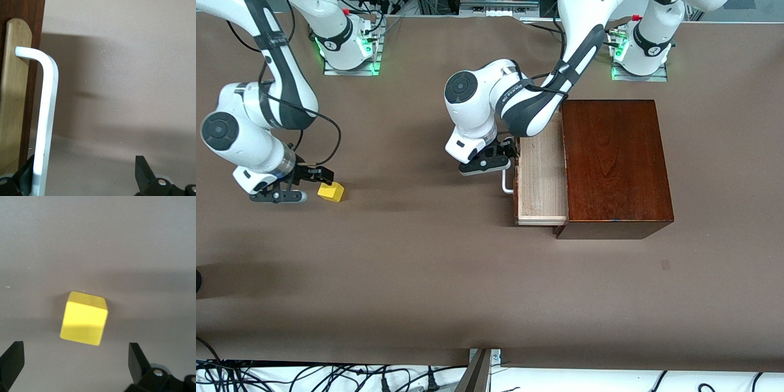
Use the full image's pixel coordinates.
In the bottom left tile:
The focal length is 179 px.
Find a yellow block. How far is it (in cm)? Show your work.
Pixel: (84, 318)
Edges: (63, 313), (105, 323)
Size in pixels = √((105 − 63)² + (323 − 313)²) = 43 px
True size ≈ 5.1 cm
Distance = focal length × true size / size in pixels = 179 × 5.1 / 43 = 21.2 cm
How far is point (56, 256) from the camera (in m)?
0.243
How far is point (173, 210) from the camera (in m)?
0.231
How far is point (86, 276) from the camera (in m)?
0.249
